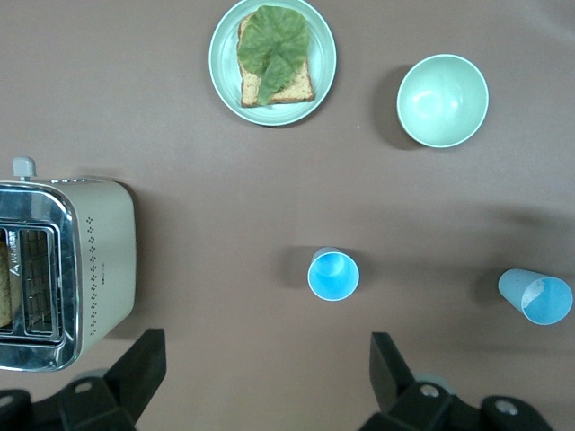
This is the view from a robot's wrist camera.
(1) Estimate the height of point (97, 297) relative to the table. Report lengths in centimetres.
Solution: approximately 12.6 cm
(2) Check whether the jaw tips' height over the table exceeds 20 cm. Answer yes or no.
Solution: yes
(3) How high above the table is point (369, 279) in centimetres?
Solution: approximately 0.0 cm
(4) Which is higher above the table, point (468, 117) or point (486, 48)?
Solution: point (468, 117)
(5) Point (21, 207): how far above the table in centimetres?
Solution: approximately 17.0 cm
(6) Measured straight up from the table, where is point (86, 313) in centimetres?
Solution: approximately 15.2 cm
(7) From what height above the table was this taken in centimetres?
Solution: approximately 59.3 cm
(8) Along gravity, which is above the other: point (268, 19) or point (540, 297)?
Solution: point (540, 297)
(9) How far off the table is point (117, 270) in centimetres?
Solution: approximately 7.2 cm
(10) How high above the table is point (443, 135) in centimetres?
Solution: approximately 2.5 cm
